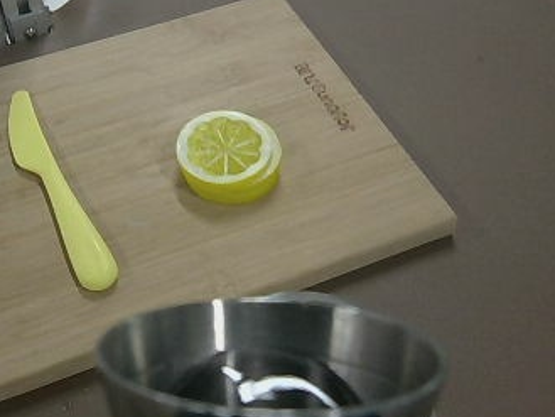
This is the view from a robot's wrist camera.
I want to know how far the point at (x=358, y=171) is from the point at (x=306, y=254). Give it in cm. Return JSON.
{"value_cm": 7.0}
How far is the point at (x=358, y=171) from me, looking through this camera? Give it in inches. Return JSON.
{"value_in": 19.1}
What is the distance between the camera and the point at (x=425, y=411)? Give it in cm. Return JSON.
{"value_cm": 23.3}
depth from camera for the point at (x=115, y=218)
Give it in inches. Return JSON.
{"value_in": 17.9}
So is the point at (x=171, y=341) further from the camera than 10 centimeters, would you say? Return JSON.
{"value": true}
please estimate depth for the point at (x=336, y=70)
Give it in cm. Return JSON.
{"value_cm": 54.2}
